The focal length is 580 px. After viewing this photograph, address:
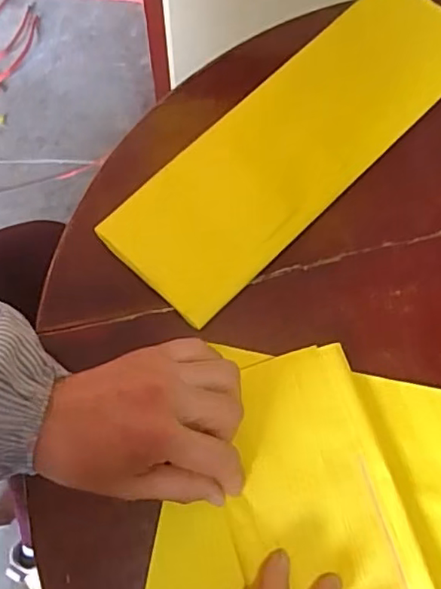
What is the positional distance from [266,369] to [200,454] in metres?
0.093

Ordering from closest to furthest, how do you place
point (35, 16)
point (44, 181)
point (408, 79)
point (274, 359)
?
point (274, 359) → point (408, 79) → point (44, 181) → point (35, 16)

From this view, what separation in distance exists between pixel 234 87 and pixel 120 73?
27.66 inches

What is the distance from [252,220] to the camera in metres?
0.444

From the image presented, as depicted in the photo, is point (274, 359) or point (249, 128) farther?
point (249, 128)

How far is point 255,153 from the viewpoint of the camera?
46.2cm

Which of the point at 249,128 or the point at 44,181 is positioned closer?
the point at 249,128

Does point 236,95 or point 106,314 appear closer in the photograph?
point 106,314

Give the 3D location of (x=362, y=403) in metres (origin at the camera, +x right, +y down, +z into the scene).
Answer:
(0.095, 0.074, 0.400)

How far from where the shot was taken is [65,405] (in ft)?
1.094

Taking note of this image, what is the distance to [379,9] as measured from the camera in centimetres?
52.0

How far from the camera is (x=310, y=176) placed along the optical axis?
1.513ft

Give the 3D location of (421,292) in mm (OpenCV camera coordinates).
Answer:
(146, 0, 440)

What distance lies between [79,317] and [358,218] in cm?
22.5

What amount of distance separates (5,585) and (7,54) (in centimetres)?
96.1

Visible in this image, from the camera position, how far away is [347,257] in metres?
0.447

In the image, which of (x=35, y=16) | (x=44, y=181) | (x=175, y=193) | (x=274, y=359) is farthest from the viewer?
(x=35, y=16)

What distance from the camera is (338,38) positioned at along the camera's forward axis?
0.510 m

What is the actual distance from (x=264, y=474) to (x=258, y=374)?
0.066 meters

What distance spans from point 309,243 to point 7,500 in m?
0.623

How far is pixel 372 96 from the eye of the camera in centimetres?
49.2

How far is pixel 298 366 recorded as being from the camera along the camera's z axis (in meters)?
0.402

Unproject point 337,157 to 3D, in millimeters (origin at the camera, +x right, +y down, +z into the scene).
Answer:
(91, -108, 470)
